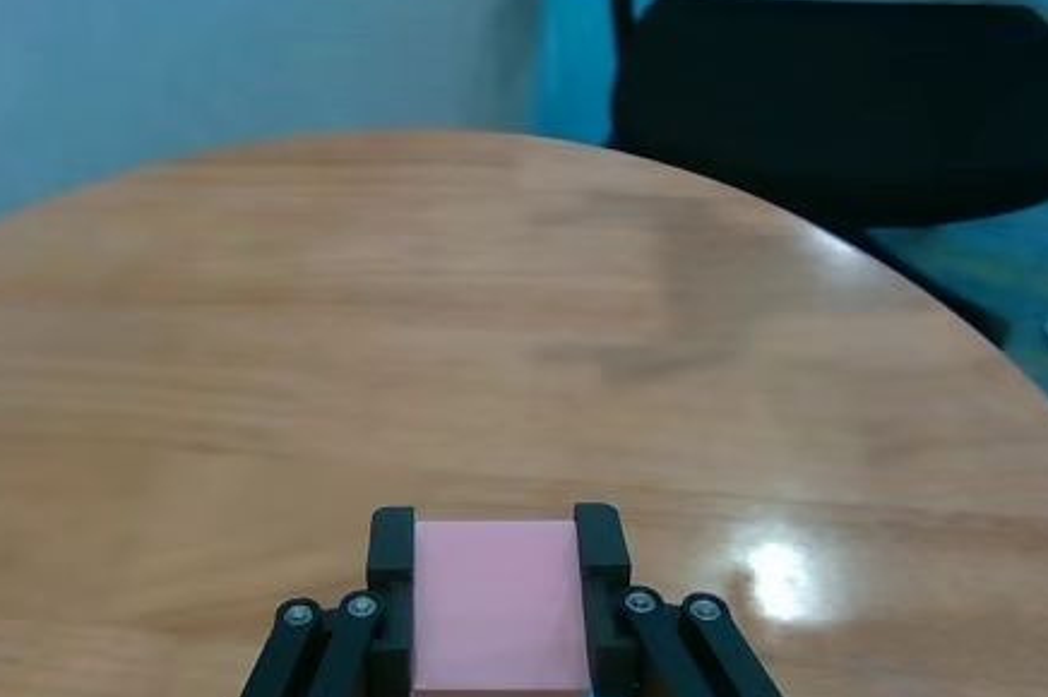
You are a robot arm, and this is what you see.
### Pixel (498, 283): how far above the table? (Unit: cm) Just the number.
0.0

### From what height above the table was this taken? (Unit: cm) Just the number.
28.1

